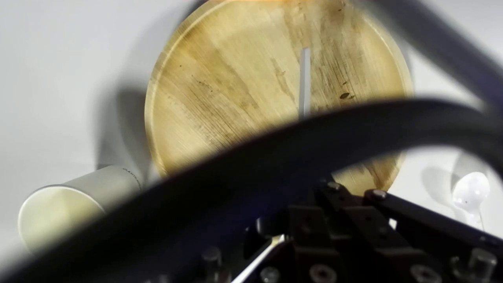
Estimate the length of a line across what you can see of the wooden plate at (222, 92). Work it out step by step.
True span ≈ 22.3 cm
Opposite edges: (145, 102), (377, 24)
Span in pixels = √((377 − 145)² + (102 − 24)²) = 245 px
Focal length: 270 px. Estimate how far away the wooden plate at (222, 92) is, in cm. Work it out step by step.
Depth = focal length × true span / span in pixels = 270 × 22.3 / 245 = 24.6 cm
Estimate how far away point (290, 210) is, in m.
0.10
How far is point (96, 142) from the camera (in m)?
0.29
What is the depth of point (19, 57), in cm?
27.3
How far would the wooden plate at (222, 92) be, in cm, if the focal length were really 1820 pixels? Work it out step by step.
Depth = focal length × true span / span in pixels = 1820 × 22.3 / 245 = 165.7 cm
